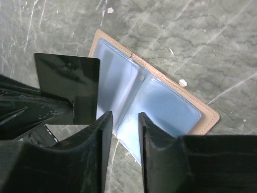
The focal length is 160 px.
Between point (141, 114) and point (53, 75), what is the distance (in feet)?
0.279

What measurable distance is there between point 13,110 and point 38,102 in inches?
0.92

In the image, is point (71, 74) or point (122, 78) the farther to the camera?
point (122, 78)

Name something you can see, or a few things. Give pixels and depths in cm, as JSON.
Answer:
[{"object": "black credit card", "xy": [66, 82], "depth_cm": 14.6}]

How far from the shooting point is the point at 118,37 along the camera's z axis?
0.175m

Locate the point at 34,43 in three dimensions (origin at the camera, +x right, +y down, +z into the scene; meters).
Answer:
(-0.179, -0.096, 0.289)

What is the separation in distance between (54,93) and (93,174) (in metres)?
0.101

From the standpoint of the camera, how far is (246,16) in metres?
0.107

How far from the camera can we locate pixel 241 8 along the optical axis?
0.353ft

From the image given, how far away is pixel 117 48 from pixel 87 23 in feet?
0.202

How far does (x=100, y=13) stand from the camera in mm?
182

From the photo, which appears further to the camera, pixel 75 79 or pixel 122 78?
pixel 122 78

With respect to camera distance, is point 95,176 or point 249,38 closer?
point 95,176

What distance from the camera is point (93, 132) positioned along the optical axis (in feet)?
0.298

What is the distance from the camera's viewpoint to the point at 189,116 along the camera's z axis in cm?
13.7

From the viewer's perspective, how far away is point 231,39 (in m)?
0.114

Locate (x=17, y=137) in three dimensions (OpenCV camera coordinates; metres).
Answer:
(-0.115, 0.042, 0.158)

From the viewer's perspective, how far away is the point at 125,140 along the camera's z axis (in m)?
0.195
